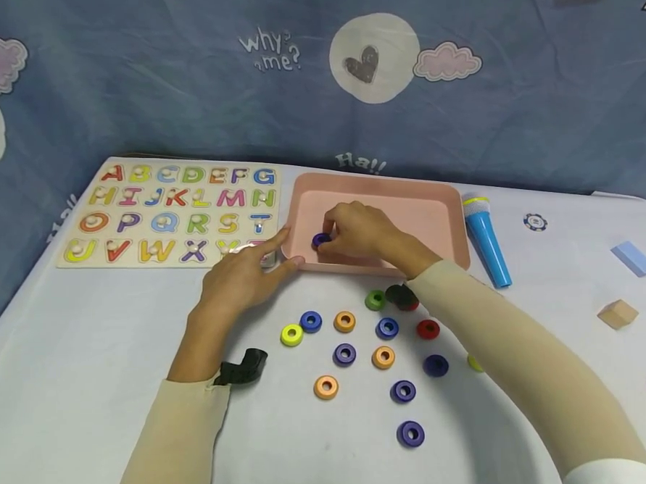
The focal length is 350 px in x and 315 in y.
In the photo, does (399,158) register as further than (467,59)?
Yes

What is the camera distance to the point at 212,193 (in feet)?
1.926

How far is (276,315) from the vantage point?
48.0 centimetres

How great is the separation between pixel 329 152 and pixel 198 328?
1.422ft

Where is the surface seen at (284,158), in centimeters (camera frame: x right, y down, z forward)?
(-7.5, -18.0, 69.3)

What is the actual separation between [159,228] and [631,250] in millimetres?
741

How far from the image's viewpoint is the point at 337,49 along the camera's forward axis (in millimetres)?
474

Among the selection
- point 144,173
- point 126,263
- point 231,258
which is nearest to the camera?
point 231,258

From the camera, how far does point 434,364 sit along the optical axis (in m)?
0.430

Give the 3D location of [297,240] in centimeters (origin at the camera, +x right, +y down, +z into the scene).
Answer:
(-3.8, -0.3, 54.8)

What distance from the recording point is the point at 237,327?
0.455m

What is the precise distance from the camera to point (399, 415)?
16.16 inches

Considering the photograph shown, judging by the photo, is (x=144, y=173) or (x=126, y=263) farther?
(x=144, y=173)

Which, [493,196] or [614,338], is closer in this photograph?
[614,338]

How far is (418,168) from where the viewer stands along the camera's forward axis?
2.124 feet

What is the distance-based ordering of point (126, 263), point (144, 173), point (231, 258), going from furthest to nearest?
1. point (144, 173)
2. point (126, 263)
3. point (231, 258)

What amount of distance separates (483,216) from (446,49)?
0.889 feet

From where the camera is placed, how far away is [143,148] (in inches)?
25.75

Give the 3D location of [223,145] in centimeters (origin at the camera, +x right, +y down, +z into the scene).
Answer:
(-18.2, -19.9, 66.4)

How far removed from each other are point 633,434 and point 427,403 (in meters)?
0.211

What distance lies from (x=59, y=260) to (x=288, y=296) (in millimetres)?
321

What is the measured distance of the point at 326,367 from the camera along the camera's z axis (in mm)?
440

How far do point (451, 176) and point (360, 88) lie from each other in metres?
0.259
